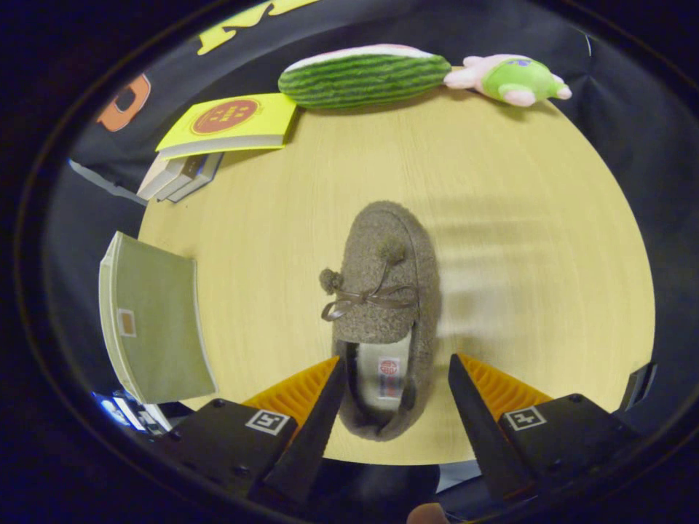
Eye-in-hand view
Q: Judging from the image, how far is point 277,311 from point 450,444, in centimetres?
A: 27.8 centimetres
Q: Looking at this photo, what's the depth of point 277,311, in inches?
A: 11.2 inches
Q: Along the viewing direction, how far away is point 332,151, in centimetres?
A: 33.7 centimetres
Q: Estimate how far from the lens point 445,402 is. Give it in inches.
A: 7.6 inches
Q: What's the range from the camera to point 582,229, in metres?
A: 0.188 metres
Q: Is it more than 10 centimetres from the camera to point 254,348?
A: Yes
